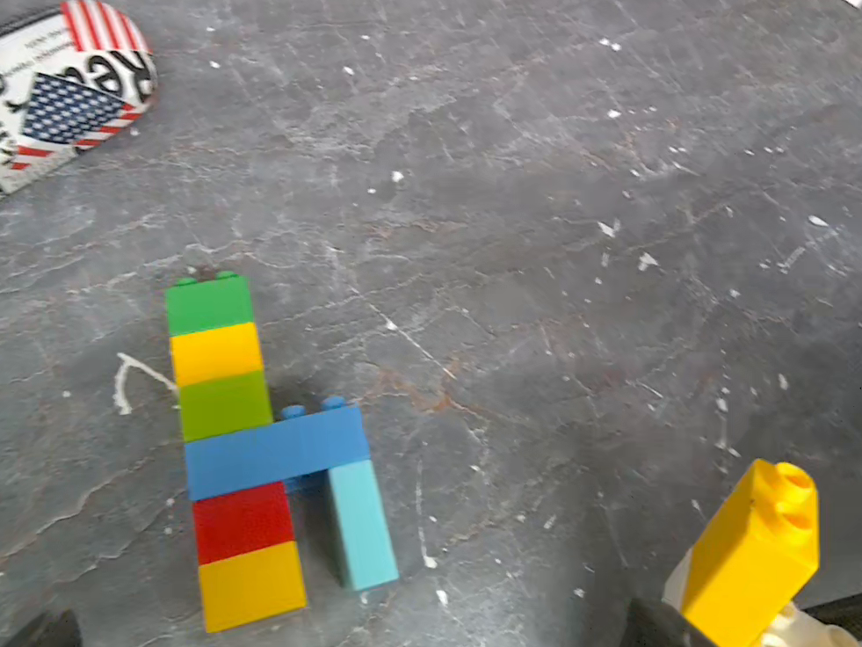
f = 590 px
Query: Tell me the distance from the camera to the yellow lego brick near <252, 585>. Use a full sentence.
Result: The yellow lego brick near <252, 585> sits 19.0 cm from the camera.
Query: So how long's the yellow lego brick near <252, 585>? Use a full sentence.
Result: The physical length of the yellow lego brick near <252, 585> comes to roughly 3.2 cm.
